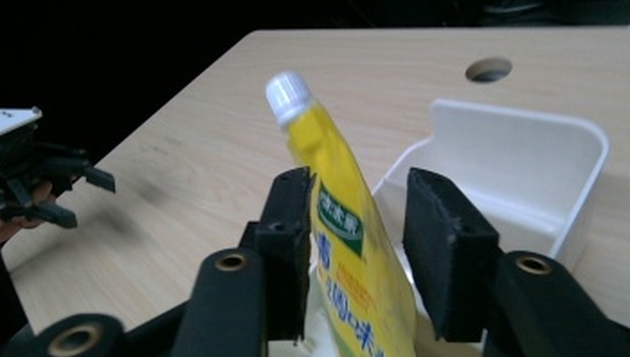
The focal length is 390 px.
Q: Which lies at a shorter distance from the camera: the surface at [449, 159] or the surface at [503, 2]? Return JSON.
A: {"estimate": "surface at [449, 159]"}
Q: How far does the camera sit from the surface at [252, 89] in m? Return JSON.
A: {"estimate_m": 0.64}
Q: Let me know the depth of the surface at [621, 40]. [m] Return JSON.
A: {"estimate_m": 0.38}
